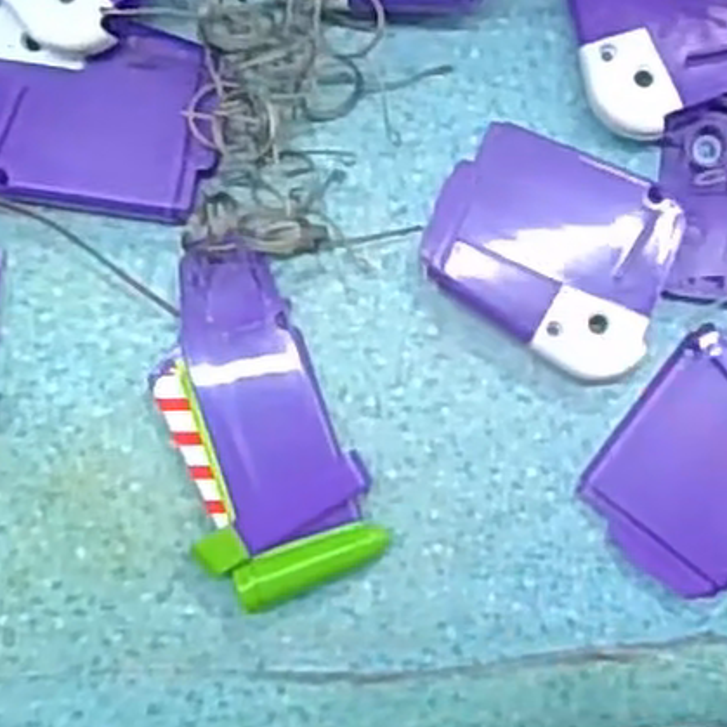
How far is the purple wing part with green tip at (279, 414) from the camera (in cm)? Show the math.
Edges: (184, 256), (331, 581)
Actual span ≈ 9.0 cm
Span in pixels = √((331 − 184)² + (581 − 256)²) = 357 px
Focal length ≈ 1210 px
Distance from the camera = focal length × actual span / span in pixels = 1210 × 9.0 / 357 = 30.5 cm
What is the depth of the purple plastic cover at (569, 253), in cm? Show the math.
Edges: (436, 202), (659, 300)
Actual span ≈ 6.3 cm
Span in pixels = √((659 − 436)² + (300 − 202)²) = 244 px
Distance from the camera = focal length × actual span / span in pixels = 1210 × 6.3 / 244 = 31.2 cm
